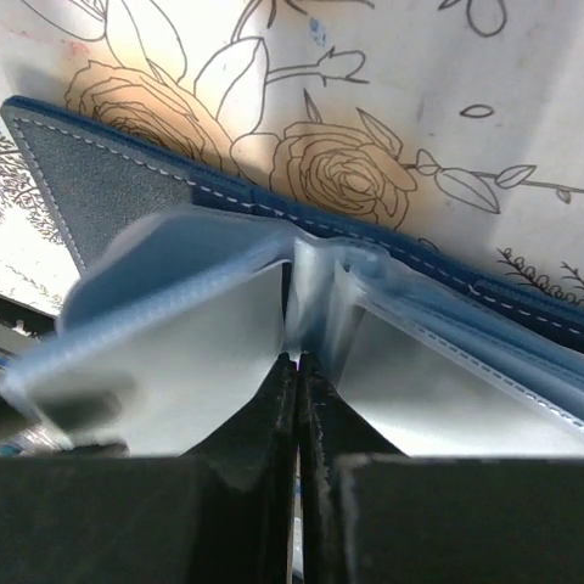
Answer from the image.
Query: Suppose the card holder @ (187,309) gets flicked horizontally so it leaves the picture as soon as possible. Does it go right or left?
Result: left
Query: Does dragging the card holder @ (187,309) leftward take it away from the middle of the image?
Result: yes
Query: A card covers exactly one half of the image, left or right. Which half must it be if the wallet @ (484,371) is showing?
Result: left
